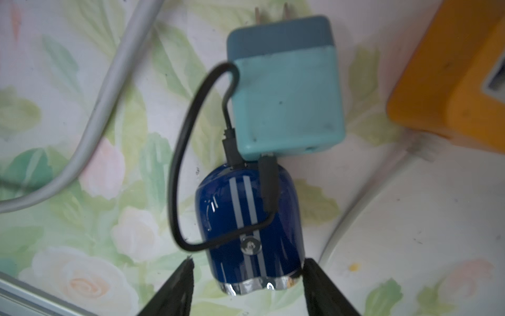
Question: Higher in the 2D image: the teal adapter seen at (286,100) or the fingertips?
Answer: The teal adapter seen at (286,100)

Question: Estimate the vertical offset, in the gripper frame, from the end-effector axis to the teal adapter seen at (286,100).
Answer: Up 3.1 in

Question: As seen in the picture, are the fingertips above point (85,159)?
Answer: No

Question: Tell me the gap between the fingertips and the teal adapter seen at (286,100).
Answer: About 3.1 in

